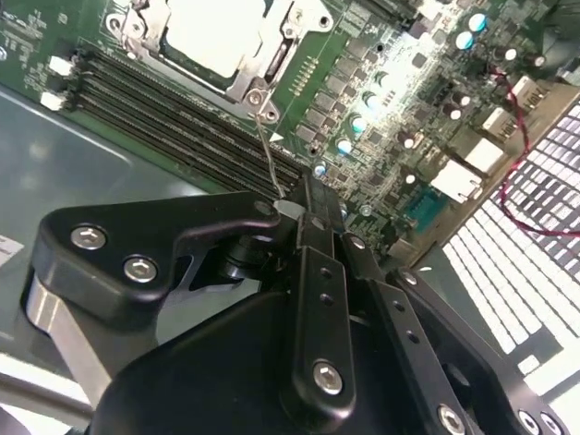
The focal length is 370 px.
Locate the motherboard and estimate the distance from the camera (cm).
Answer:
[402, 108], 20.8 cm

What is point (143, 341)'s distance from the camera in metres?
0.068

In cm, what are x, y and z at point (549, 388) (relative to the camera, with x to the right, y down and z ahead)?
(8.4, 5.6, 11.8)

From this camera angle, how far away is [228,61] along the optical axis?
19.3cm

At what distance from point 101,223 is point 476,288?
0.529 feet

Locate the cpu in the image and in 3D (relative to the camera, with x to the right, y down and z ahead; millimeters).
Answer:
[222, 35], at (-35, -94, 187)

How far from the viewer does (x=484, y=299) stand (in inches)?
6.41

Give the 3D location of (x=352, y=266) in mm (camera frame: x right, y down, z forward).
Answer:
(19, 15, 111)

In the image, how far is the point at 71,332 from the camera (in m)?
0.067

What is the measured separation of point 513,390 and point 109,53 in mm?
232

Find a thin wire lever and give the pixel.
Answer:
(266, 150)

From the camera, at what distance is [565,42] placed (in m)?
0.183

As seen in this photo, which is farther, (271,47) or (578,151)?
(271,47)

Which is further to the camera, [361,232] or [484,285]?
[361,232]

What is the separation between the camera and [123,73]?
201mm

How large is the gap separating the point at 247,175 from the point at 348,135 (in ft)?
0.217

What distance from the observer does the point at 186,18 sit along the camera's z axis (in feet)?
0.603

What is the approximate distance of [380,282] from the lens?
10.2 centimetres

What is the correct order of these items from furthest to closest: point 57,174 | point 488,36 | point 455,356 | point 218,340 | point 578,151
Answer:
point 57,174 → point 488,36 → point 578,151 → point 455,356 → point 218,340

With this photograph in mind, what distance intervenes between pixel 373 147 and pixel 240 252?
0.458 feet
